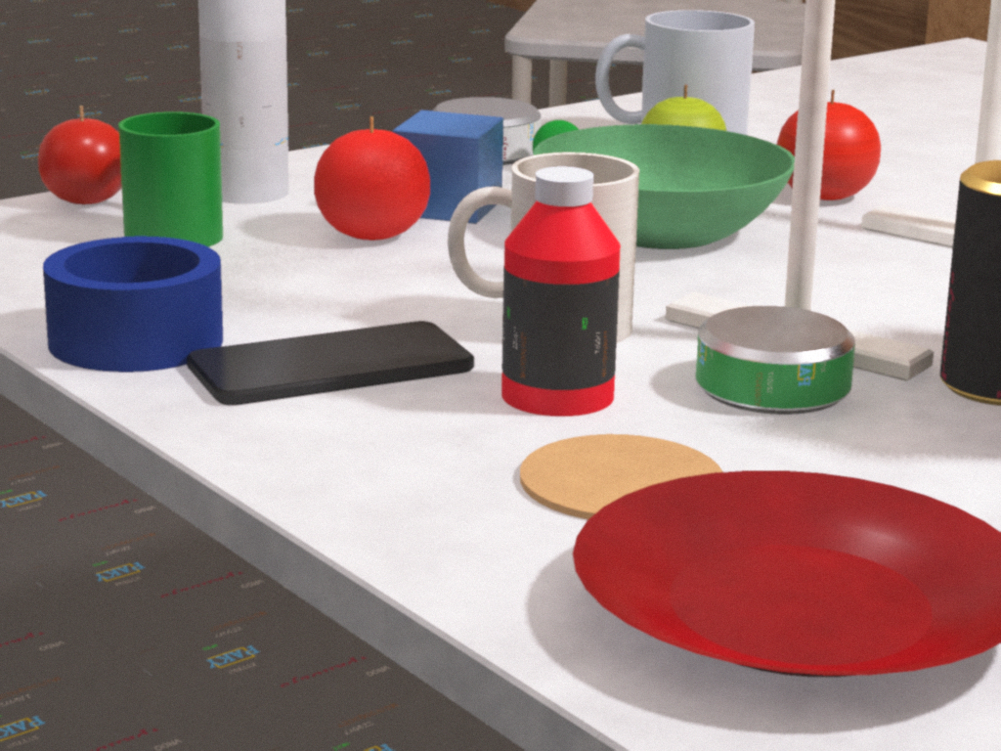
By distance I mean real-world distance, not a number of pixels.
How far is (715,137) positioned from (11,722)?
40.29 inches

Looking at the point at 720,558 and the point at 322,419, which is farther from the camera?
the point at 322,419

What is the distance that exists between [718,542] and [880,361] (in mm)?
260

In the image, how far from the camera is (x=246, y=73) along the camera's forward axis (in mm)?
1414

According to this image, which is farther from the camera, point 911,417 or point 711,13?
point 711,13

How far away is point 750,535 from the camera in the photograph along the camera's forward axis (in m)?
0.93

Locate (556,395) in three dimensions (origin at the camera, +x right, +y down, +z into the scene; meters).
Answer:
(0.030, 0.011, 1.078)

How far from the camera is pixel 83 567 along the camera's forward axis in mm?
2386

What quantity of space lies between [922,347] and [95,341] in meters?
0.46

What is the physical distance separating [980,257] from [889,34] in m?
3.55

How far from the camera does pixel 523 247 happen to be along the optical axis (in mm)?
1061

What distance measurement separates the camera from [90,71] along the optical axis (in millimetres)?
4825

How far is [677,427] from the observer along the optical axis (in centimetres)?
107.1

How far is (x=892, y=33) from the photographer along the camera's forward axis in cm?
450.3

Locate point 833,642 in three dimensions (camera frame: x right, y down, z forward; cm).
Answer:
(13.7, 11.0, 84.4)

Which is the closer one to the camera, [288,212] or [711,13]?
[288,212]

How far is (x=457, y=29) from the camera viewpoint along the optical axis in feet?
17.62
